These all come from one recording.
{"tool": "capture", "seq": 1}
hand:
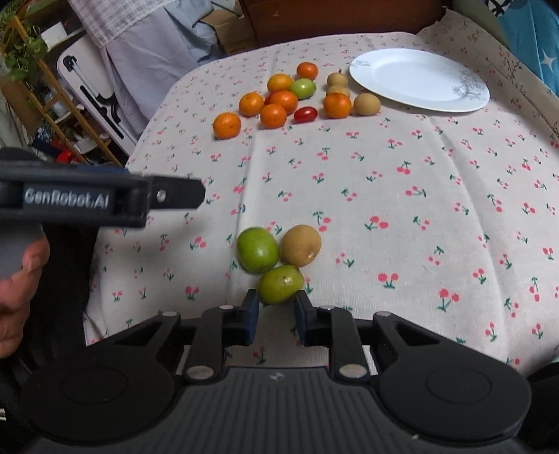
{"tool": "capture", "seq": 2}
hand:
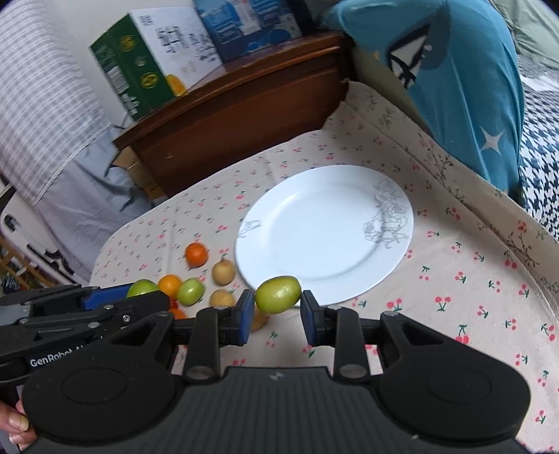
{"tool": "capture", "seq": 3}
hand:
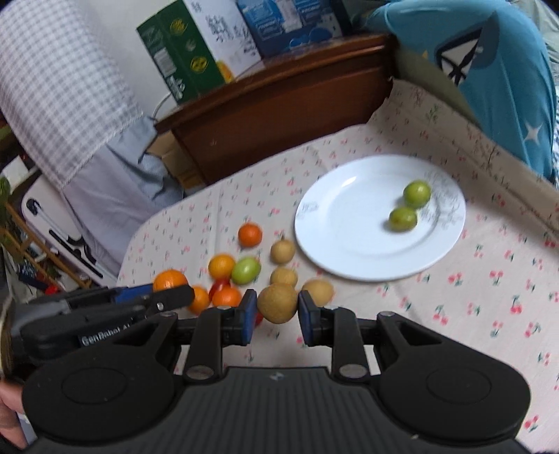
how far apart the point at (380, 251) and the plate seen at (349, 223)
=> 59 mm
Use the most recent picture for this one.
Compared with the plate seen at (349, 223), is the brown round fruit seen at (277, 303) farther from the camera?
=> No
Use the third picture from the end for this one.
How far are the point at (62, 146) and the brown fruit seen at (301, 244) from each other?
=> 1286 mm
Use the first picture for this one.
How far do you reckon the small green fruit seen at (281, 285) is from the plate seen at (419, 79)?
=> 346 mm
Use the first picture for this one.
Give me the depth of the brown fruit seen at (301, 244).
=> 173 mm
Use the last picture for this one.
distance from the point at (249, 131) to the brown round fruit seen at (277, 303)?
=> 425 mm
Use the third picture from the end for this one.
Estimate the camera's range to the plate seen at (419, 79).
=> 279 mm
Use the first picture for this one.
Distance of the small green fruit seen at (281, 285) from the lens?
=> 149 mm
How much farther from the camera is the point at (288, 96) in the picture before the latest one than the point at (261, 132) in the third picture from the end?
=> 135 mm
